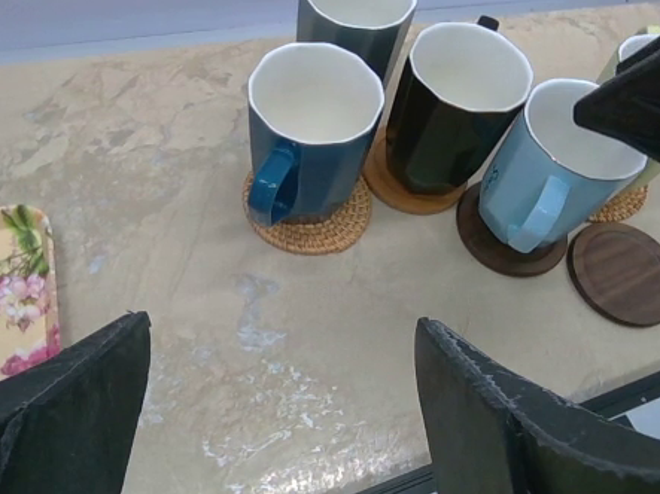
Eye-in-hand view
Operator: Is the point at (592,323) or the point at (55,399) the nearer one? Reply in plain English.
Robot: Pretty sure it's the point at (55,399).
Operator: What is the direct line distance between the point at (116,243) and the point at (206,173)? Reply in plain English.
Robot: About 8.8 cm apart.
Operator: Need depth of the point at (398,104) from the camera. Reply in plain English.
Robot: 40.3 cm from the camera.
